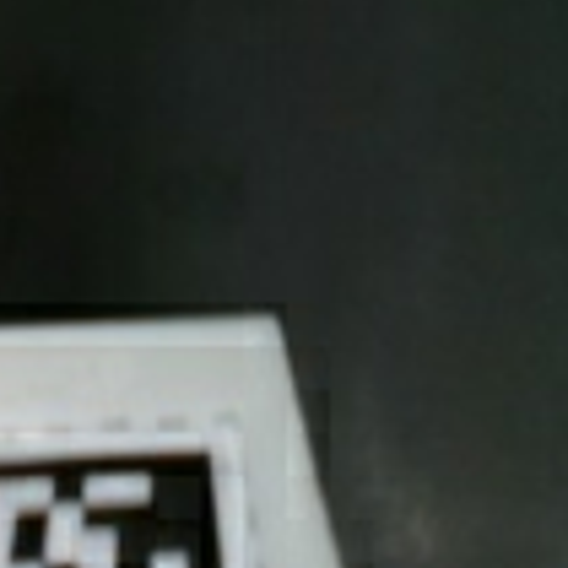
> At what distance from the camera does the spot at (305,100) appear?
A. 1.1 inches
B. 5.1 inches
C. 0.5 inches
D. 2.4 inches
B
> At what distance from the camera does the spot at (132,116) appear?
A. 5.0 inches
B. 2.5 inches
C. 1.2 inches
A
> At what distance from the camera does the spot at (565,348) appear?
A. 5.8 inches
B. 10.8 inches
A
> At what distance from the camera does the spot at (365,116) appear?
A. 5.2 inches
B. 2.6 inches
A
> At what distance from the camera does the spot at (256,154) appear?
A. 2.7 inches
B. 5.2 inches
B
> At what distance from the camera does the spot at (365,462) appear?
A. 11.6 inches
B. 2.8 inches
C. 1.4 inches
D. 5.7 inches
D
